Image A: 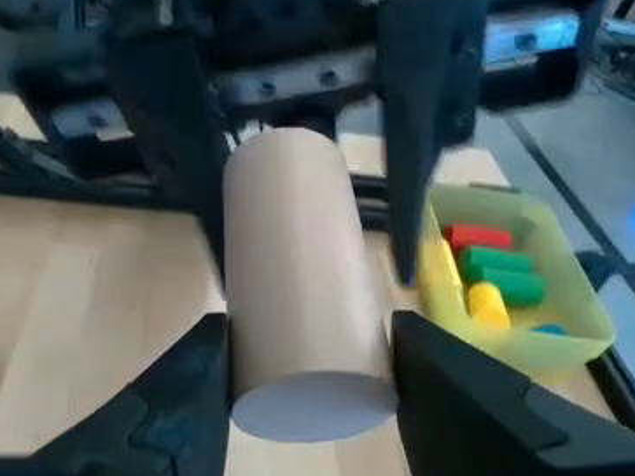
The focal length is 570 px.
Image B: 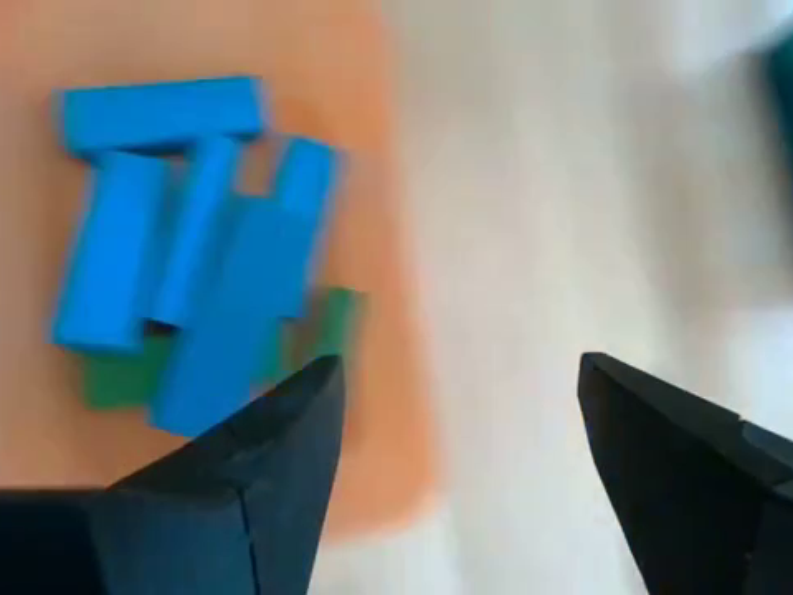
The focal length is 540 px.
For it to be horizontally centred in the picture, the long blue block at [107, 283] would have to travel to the right.
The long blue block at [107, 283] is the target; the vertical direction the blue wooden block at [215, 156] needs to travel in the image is down.
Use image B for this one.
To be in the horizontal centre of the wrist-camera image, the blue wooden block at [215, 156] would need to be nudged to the right.
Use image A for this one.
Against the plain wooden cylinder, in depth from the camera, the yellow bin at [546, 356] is farther.
